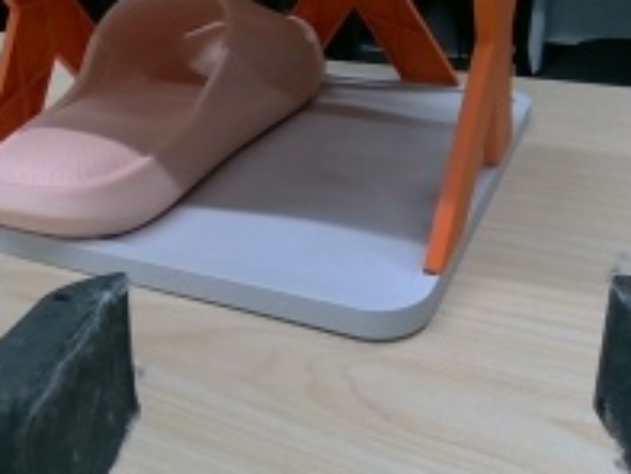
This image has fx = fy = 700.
Please tell me the depth of the spot at (520, 309) as seen from the camera. Tell me briefly.
Somewhere near 265mm.
Depth of the spot at (584, 341) from the viewer? Tell me briefly.
About 247mm.
From the camera, how far is the spot at (59, 232)? Tell me briefly.
The depth is 291mm.
What's farther from the viewpoint: the spot at (517, 270) or the spot at (107, 302)? Tell me briefly.
Farther: the spot at (517, 270)
Tell me the distance between the camera and the spot at (289, 88). Tell me briefly.
Close to 409mm.
